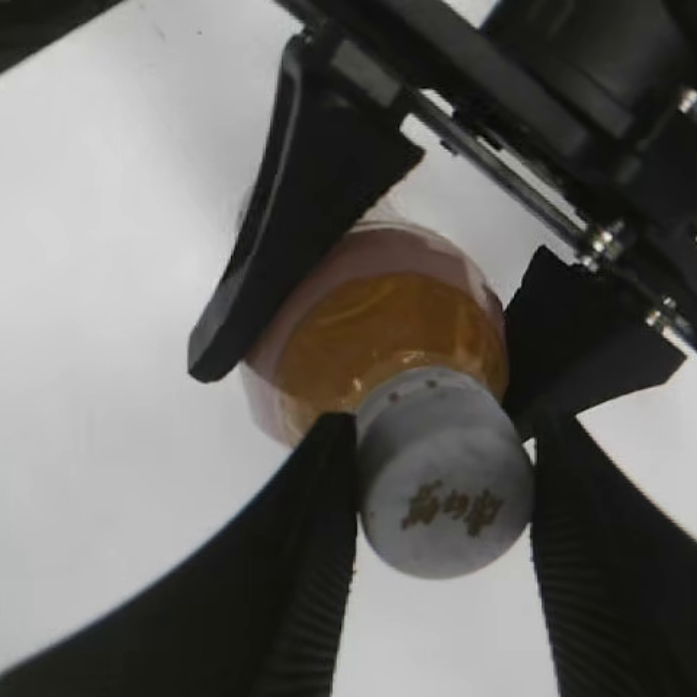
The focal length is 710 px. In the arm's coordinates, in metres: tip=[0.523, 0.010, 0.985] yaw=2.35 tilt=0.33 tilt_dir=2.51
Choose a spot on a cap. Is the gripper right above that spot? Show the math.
Cap: at (445, 487)
Going straight down, the gripper lands at: (448, 471)
Offset right in the picture ≈ -0.004 m
Offset up in the picture ≈ 0.004 m
Picture right, in the arm's axes = (cos(yaw), sin(yaw)) = (cos(2.35), sin(2.35)) = (-0.703, 0.711)
Picture up, in the arm's axes = (-sin(yaw), cos(yaw)) = (-0.711, -0.703)
Move = offset right × picture right + offset up × picture up = -0.004 × (-0.703, 0.711) + 0.004 × (-0.711, -0.703) = (0.000, -0.006) m
Goal = tip + move = (0.523, 0.010) + (0.000, -0.006) = (0.523, 0.004) m
Distance to move = √(0.000² + (-0.006)²) = 0.006 m
Lined up (within 0.02 m)? 0.006 < 0.02, so yes
